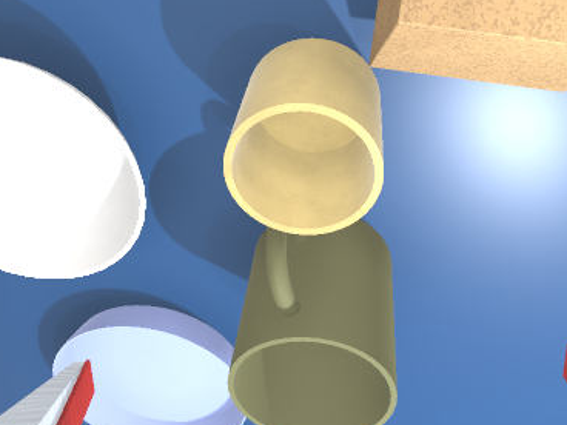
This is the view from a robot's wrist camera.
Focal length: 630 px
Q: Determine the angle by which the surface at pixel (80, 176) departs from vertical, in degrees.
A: 90°.
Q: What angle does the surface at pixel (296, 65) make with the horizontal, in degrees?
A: 89°.
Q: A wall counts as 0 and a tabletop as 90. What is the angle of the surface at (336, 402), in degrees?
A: 0°.
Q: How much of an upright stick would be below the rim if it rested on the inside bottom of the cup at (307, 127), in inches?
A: 2.5 inches.
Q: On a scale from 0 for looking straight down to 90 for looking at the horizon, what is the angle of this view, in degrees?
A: 39°.
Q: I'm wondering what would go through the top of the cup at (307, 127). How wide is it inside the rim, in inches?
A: 2.5 inches.
